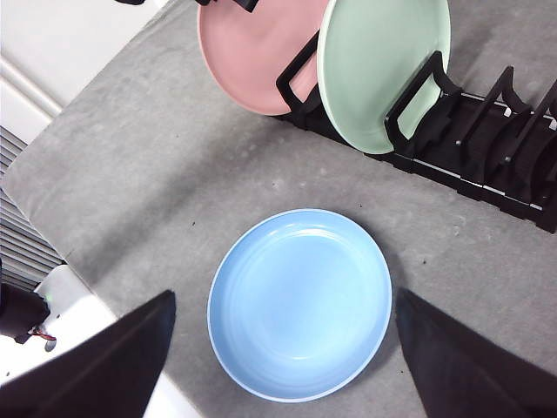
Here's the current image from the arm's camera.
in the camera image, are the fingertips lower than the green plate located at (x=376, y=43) Yes.
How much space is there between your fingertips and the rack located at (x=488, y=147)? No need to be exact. 0.36 m.
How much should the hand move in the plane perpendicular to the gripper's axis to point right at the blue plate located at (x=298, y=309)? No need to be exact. 0.01 m to the right and 0.18 m down.
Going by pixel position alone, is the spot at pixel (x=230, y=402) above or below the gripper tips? Below.
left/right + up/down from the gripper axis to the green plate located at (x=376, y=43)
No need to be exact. 0.10 m to the right and 0.08 m up.
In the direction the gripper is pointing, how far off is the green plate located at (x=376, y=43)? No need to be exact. 0.34 m.
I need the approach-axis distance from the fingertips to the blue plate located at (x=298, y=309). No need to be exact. 0.24 m.
